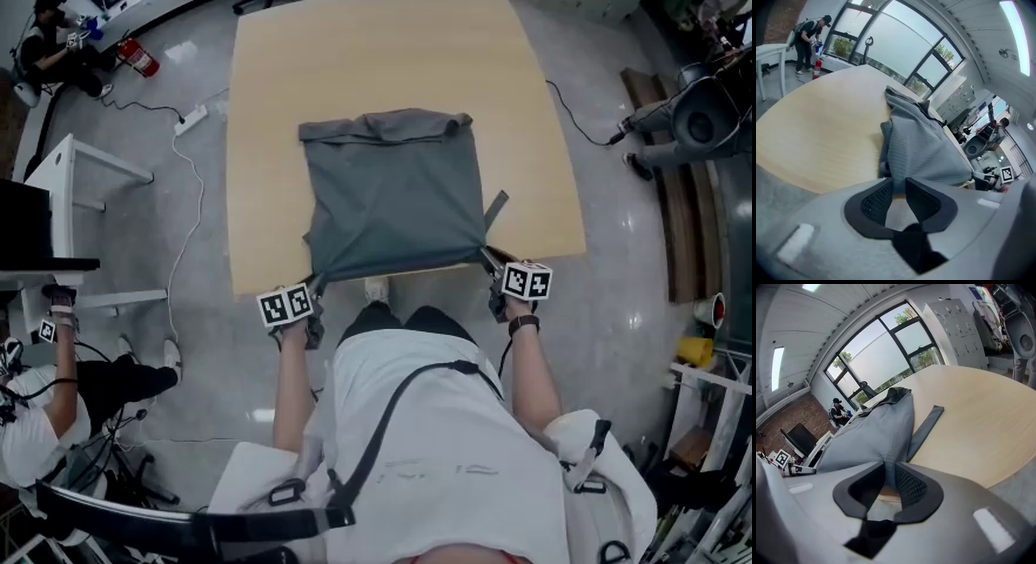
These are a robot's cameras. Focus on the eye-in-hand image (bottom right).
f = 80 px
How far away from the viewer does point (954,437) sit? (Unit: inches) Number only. 4.3
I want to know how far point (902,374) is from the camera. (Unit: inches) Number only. 86.3
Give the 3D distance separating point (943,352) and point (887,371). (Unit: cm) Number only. 157.8
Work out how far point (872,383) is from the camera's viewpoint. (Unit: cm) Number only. 241.7
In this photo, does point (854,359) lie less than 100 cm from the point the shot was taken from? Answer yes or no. no
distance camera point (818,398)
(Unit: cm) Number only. 249.9
